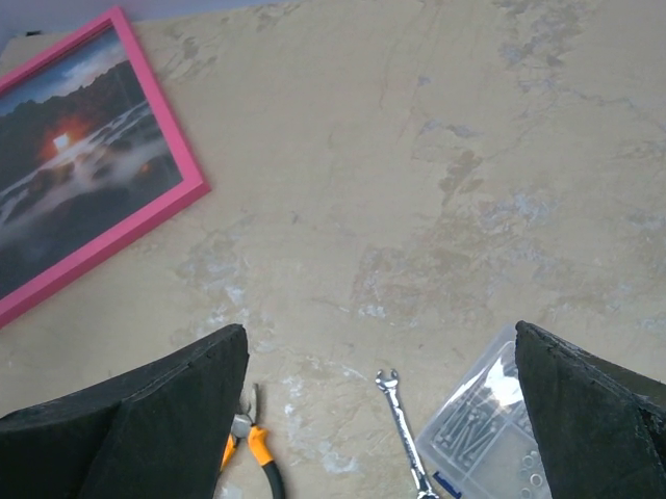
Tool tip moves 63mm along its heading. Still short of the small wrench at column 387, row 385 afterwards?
Yes

